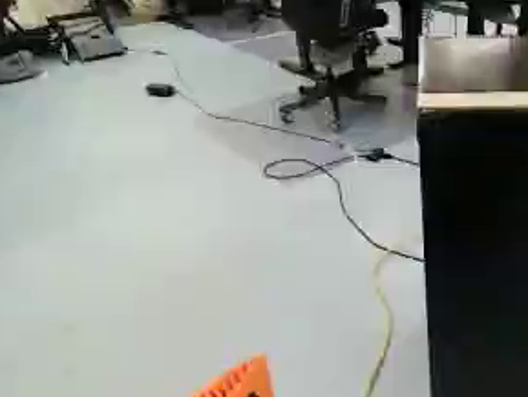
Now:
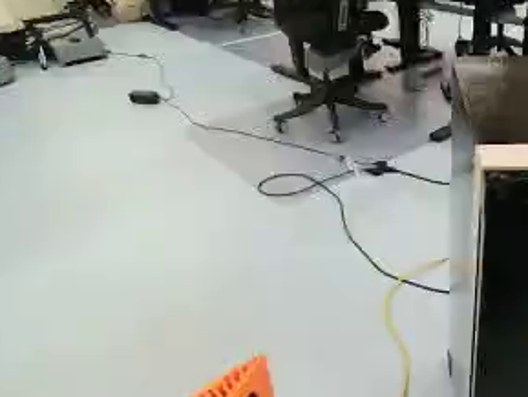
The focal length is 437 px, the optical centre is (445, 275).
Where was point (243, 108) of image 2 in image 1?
[252, 100]
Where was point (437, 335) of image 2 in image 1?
[419, 295]
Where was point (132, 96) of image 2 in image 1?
[148, 88]
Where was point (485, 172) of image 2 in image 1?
[420, 111]
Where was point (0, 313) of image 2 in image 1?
[29, 275]
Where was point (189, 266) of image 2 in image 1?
[198, 237]
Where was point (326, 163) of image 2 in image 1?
[326, 150]
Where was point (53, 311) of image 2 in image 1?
[76, 273]
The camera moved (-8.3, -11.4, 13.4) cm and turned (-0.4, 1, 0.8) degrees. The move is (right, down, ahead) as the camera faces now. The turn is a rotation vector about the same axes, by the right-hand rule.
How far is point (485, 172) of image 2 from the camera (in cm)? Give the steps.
In image 1: (420, 111)
Lens distortion: small
Corrected for the turn = (420, 111) rotated by (0.4, -1, -0.8) degrees = (410, 108)
Shift in x = 410 - 485 = -75 px
Pixels from centre = 410 - 445 = -35 px
Depth = (focal length * move right - pixels from centre * move ahead) / shift = (437 * (-8.3) - (-35) * 13.4) / (-75) = (-3627.1 - (-469)) / (-75) = -3158.1 / (-75) = 42.1 cm
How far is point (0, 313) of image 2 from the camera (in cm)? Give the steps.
In image 1: (29, 275)
Lens distortion: too large to triangulate
Depth by eye: about 137.4 cm
